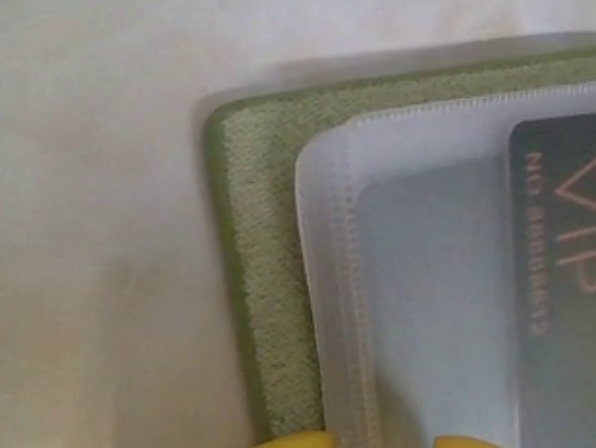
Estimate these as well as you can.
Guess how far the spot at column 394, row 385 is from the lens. 3.7 inches
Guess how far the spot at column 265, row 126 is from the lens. 3.5 inches
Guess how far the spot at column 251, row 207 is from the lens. 3.5 inches
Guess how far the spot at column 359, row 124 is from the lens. 3.6 inches
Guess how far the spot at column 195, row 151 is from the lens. 3.4 inches
